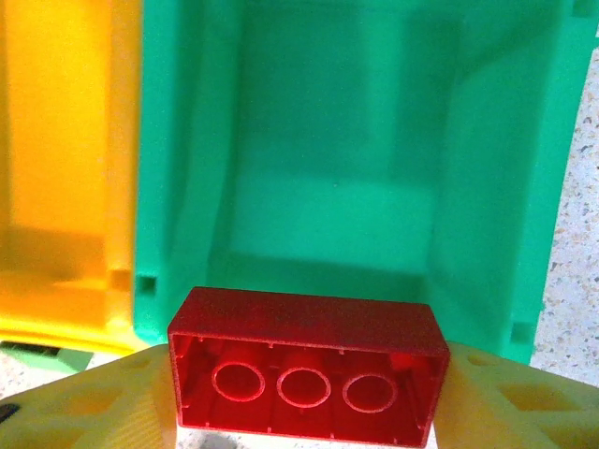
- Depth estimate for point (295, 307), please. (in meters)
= 0.092
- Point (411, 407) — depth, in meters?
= 0.090
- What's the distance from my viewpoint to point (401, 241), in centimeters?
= 18.1
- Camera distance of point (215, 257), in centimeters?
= 16.3
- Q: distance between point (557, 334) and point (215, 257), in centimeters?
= 17.4
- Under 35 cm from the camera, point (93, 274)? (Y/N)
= Y
